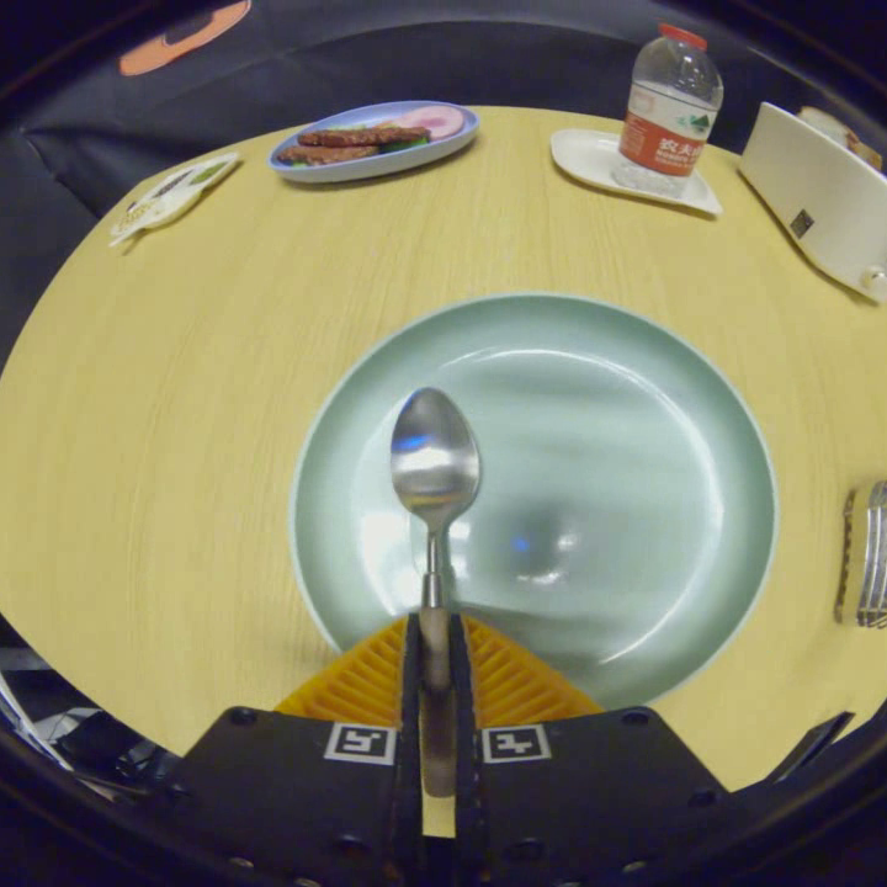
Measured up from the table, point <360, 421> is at seventeen millimetres.
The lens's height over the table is one hundred seventy millimetres.
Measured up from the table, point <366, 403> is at eighteen millimetres.
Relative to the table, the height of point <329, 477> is eighteen millimetres.
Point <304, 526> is twenty-three millimetres above the table.
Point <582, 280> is zero millimetres above the table.
